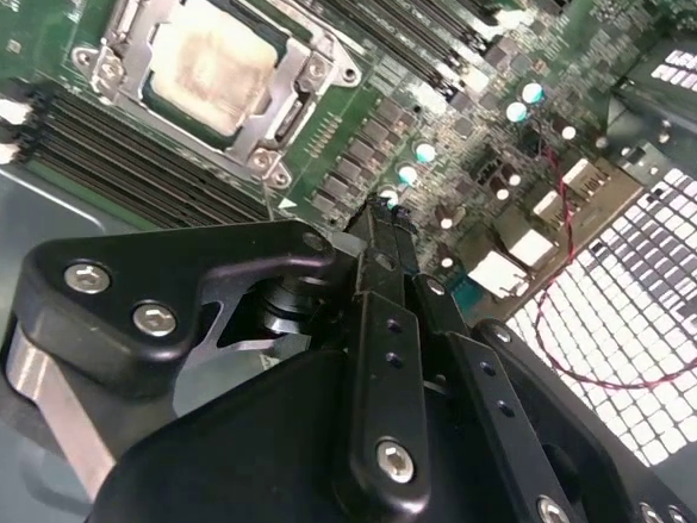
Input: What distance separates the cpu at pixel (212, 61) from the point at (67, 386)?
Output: 15.3 centimeters.
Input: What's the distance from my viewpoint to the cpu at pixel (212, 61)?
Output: 18.4 centimeters.
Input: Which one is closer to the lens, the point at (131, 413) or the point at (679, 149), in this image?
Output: The point at (131, 413).
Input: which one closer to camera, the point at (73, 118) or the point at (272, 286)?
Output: The point at (272, 286).
